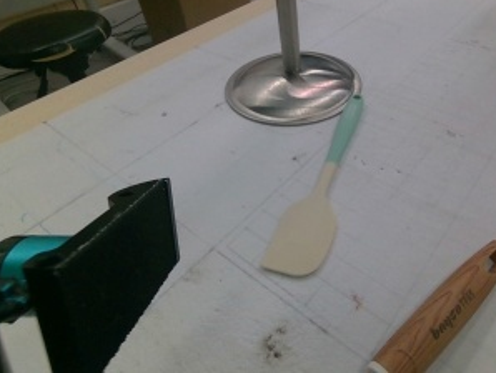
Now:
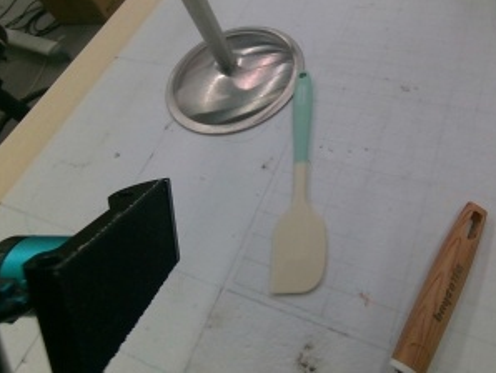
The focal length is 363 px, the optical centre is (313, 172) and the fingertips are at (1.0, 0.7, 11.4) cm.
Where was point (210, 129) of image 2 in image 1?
[257, 116]
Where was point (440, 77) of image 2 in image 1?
[488, 133]
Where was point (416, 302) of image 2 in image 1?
[414, 315]
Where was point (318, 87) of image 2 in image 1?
[368, 111]
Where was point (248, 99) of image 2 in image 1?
[300, 104]
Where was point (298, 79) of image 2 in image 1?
[351, 100]
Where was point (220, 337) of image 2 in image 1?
[192, 292]
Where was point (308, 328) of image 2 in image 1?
[287, 313]
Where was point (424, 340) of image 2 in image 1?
[414, 351]
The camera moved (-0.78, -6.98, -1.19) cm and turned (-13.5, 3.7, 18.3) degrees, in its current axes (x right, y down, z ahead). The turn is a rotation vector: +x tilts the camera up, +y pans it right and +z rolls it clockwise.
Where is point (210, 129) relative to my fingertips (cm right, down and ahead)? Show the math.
Match in image 1: (257, 116)
Lens distortion: small
Without the rotation = (257, 116) rotated by (13.5, -3.7, -18.3) degrees = (199, 50)
Parallax in y = 50 − 129 = -79 px
Pixels from centre = 50 − 172 = -122 px
Depth = (focal length × move down − pixels from centre × move ahead) / parallax = (363 × (-6.98) − (-122) × (-1.19)) / (-79) = (-2533.74 − 145.18) / (-79) = -2678.92 / (-79) = 33.9 cm
Right of the camera = (x − centre x) × depth / focal length = (210 − 313) × 33.9 / 363 = -9.6 cm
Down from the camera = (y − centre y) × depth / focal length = (129 − 172) × 33.9 / 363 = -4.0 cm
Offset = (right, down, depth) − fingertips = (-9.6, -4.0, 33.9) − (1.0, 0.7, 11.4) = (-10.6, -4.7, 22.5) cm
Would the fingertips close on that exact spot? no
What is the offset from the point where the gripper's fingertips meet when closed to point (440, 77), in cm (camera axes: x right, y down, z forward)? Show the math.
Match in image 1: (488, 133)
Lens distortion: small
Without the rotation = (488, 133) rotated by (13.5, -3.7, -18.3) degrees = (436, -7)
Parallax in y = -7 − 77 = -84 px
Pixels from centre = -7 − 172 = -179 px
Depth = (focal length × move down − pixels from centre × move ahead) / parallax = (363 × (-6.98) − (-179) × (-1.19)) / (-84) = (-2533.74 − 213.01) / (-84) = -2746.75 / (-84) = 32.7 cm
Right of the camera = (x − centre x) × depth / focal length = (440 − 313) × 32.7 / 363 = 11.4 cm
Down from the camera = (y − centre y) × depth / focal length = (77 − 172) × 32.7 / 363 = -8.6 cm
Offset = (right, down, depth) − fingertips = (11.4, -8.6, 32.7) − (1.0, 0.7, 11.4) = (10.4, -9.3, 21.3) cm
Would the fingertips close on that exact spot? no
